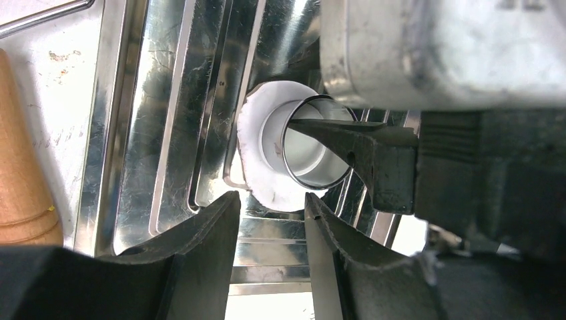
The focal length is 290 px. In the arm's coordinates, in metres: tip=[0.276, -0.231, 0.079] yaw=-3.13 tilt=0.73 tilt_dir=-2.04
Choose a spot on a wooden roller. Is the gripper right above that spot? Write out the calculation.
Wooden roller: at (30, 225)
Spot straight below the gripper: (238, 164)
Error right in the image ≈ -0.119 m
Error up in the image ≈ -0.016 m
Image right, in the arm's axes = (cos(yaw), sin(yaw)) = (cos(-3.13), sin(-3.13)) = (-1.000, -0.012)
Image up, in the arm's axes = (-sin(yaw), cos(yaw)) = (0.012, -1.000)
Move = error right * image right + error up * image up = -0.119 * (-1.000, -0.012) + (-0.016) * (0.012, -1.000) = (0.119, 0.017) m
Target = tip + move = (0.276, -0.231) + (0.119, 0.017) = (0.395, -0.214) m
Length of the move = sqrt(0.119^2 + 0.017^2) = 0.120 m
Lined up (within 0.02 m)? 0.120 >= 0.02, so no
